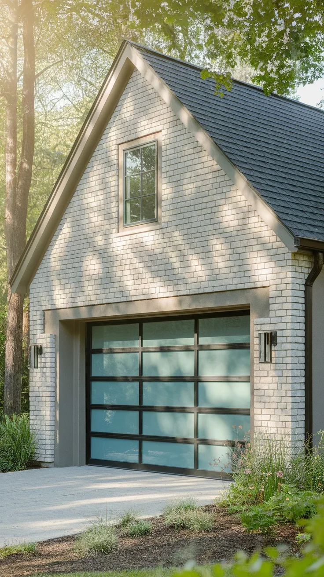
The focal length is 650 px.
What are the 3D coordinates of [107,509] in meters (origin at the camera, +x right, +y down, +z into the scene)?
(-0.68, 2.77, 8.09)

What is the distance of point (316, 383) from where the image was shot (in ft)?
29.7

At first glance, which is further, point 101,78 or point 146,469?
point 101,78

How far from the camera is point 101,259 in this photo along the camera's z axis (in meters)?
11.9

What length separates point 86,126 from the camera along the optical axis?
12234 millimetres

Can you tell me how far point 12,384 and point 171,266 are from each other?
7847 millimetres

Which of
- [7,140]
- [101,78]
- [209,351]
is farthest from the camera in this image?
[101,78]

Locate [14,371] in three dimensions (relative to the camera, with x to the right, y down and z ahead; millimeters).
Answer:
(-3835, 2172, 16812)

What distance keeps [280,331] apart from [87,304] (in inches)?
178

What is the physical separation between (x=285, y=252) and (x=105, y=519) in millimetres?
4174

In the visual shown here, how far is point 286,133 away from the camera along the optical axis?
12.2 m

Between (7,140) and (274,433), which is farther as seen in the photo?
(7,140)

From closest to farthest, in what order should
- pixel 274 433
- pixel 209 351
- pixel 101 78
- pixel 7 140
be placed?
pixel 274 433, pixel 209 351, pixel 7 140, pixel 101 78

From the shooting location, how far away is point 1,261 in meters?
32.7

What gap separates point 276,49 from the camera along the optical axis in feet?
29.7

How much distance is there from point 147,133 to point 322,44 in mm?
3234

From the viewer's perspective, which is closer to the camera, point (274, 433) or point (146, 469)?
point (274, 433)

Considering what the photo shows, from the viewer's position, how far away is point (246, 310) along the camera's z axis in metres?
10.0

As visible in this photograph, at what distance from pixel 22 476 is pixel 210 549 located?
649 centimetres

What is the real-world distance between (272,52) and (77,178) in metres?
5.04

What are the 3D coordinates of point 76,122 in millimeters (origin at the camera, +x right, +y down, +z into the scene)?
(-3908, -7585, 29469)

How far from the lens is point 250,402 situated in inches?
372

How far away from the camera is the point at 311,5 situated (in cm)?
866
